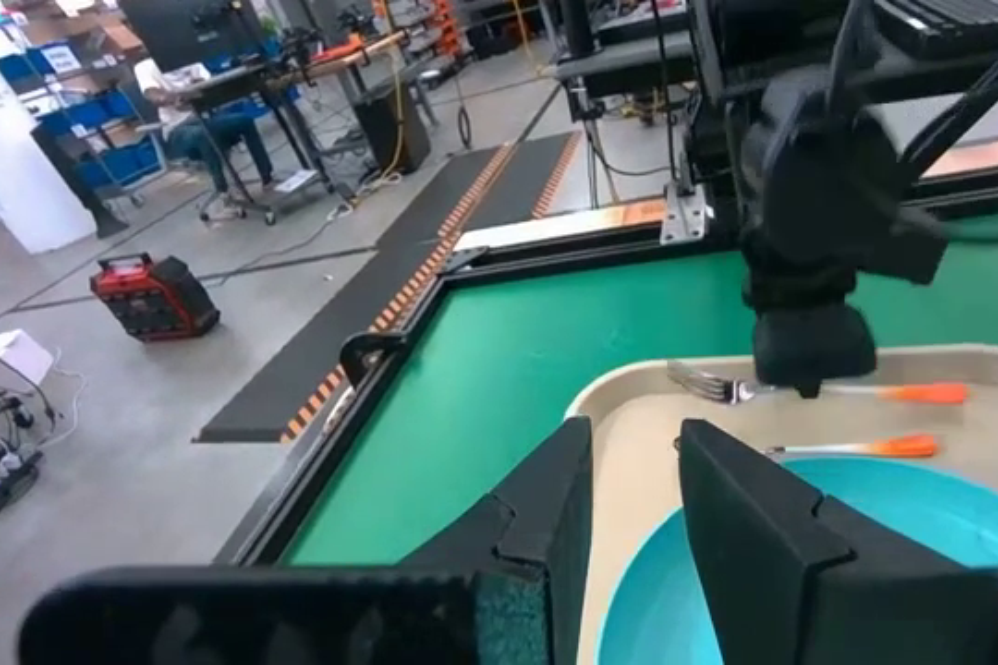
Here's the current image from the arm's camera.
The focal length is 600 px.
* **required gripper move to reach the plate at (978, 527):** Right 22.2 centimetres, down 16.9 centimetres and forward 19.5 centimetres.
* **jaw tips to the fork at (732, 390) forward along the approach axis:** 38.3 centimetres.
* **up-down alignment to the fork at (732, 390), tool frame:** Down 16.7 centimetres.
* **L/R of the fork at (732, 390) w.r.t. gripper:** Right.
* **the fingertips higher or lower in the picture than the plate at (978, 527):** Higher.
